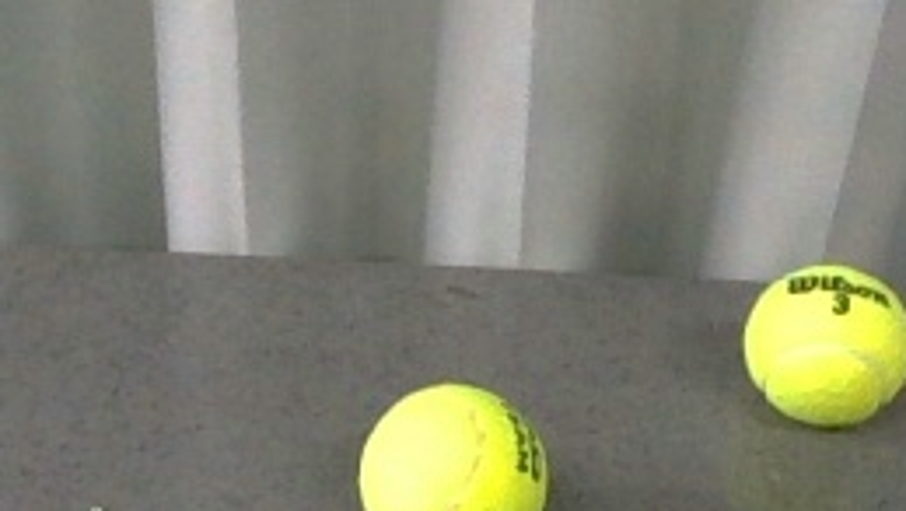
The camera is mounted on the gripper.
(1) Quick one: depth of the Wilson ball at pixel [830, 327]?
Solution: It's 575 millimetres away.
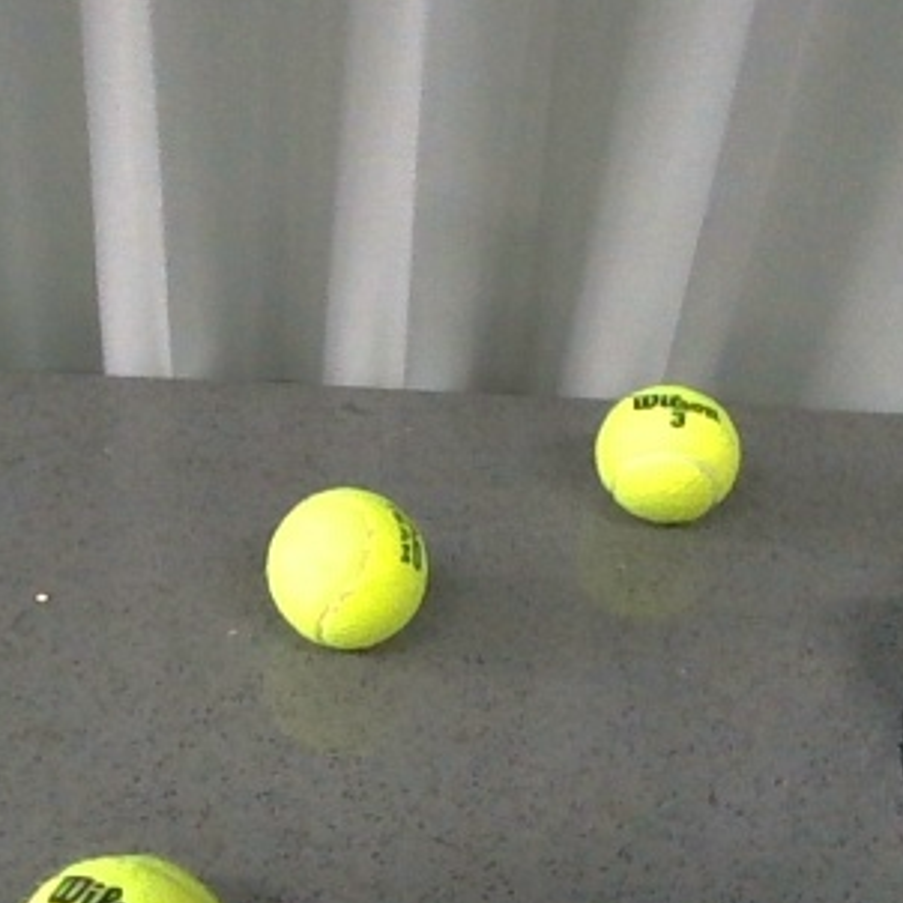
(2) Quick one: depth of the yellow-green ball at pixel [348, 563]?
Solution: It's 480 millimetres away.
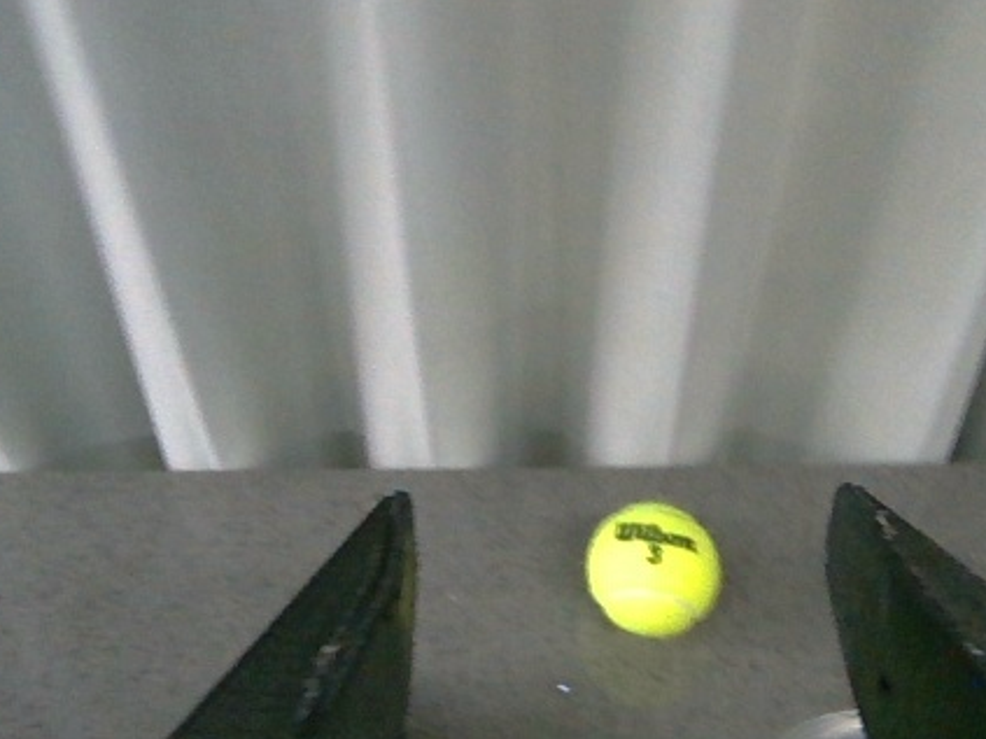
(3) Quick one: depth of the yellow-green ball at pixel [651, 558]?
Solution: It's 474 millimetres away.
